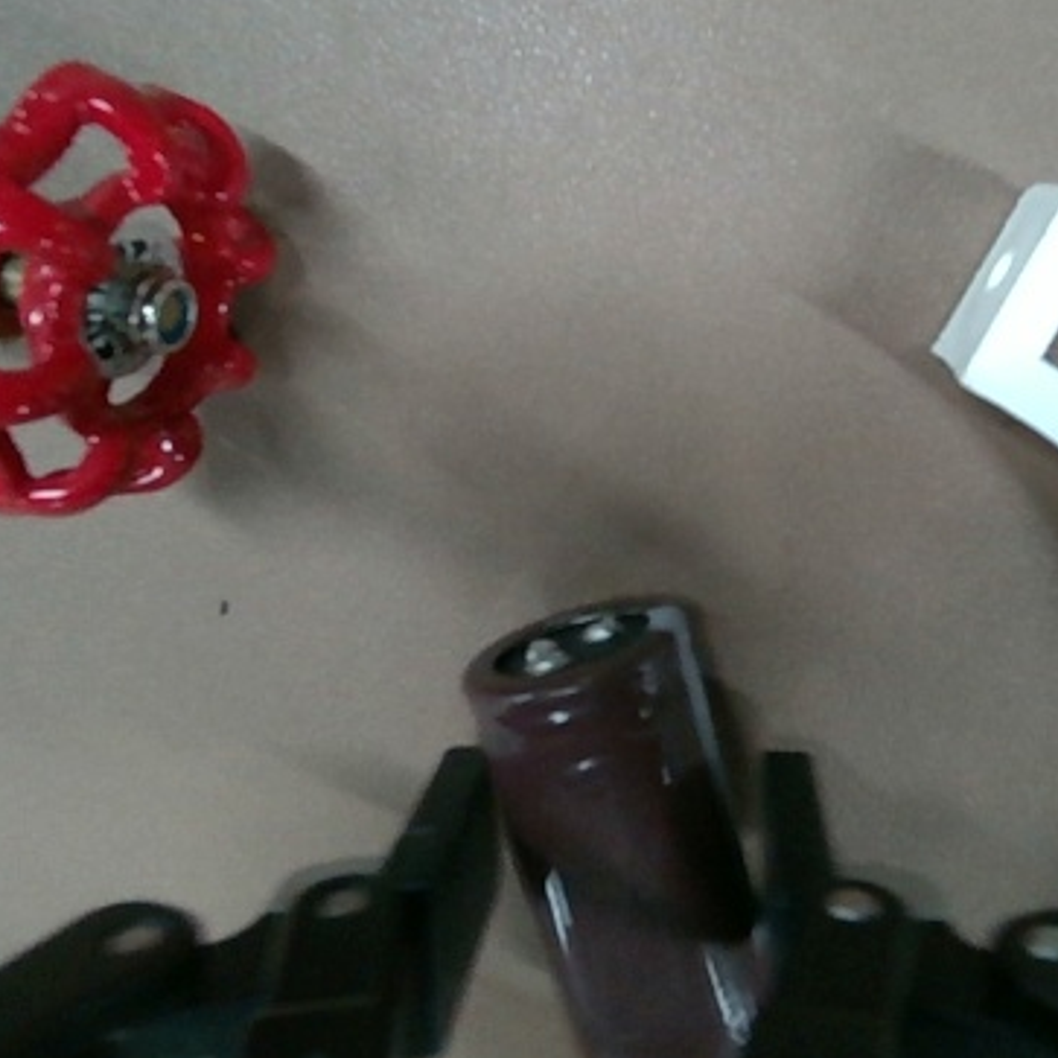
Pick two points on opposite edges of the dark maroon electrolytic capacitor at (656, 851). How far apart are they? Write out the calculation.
Real size ~ 2.8 cm
Endpoints: (525, 891), (737, 827)
Size in the image = sqrt((737 - 525)**2 + (891 - 827)**2) = 221 px
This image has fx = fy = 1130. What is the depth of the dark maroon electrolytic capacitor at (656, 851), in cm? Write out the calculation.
Depth = focal length * real size / size in the image = 1130 * 2.8 / 221 = 14.3 cm
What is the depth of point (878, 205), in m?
0.152
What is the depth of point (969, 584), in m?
0.161
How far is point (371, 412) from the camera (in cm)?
15.8
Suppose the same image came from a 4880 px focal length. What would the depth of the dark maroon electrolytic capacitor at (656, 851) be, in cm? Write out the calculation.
Depth = focal length * real size / size in the image = 4880 * 2.8 / 221 = 61.8 cm
